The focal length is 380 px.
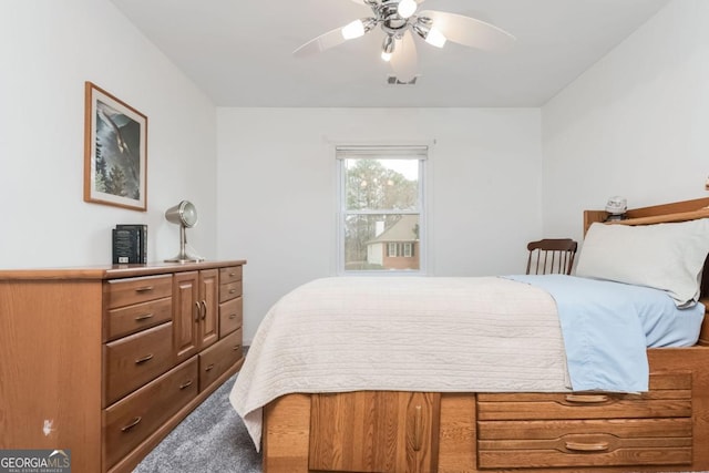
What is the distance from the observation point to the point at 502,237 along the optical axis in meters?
3.74

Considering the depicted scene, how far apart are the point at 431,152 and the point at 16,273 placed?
3.24 meters

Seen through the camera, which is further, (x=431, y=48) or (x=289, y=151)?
(x=289, y=151)

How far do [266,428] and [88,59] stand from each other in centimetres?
205

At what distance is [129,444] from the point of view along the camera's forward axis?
1587 mm

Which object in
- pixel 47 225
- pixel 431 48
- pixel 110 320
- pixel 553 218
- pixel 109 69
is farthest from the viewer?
pixel 553 218

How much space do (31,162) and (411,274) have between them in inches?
119

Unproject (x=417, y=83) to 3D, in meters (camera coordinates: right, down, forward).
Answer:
(0.53, -1.29, 3.21)

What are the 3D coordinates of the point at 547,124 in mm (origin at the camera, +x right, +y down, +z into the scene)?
(1843, -1067, 3621)

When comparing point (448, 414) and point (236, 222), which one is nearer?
point (448, 414)

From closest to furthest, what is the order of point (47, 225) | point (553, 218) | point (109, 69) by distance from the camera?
point (47, 225) → point (109, 69) → point (553, 218)

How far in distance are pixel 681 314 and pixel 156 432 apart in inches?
93.3

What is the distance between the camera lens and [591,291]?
161 centimetres

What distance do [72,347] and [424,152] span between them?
320 centimetres

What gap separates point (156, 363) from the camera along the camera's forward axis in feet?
5.86

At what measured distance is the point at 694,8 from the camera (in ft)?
6.68

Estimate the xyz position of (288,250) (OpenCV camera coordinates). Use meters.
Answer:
(-0.65, 0.14, 3.74)

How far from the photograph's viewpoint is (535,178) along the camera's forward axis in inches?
147

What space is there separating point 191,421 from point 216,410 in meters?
0.16

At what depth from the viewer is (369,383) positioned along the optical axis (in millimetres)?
1468

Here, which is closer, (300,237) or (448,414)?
(448,414)

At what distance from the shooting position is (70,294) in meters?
1.41

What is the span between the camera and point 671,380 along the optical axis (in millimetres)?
1521
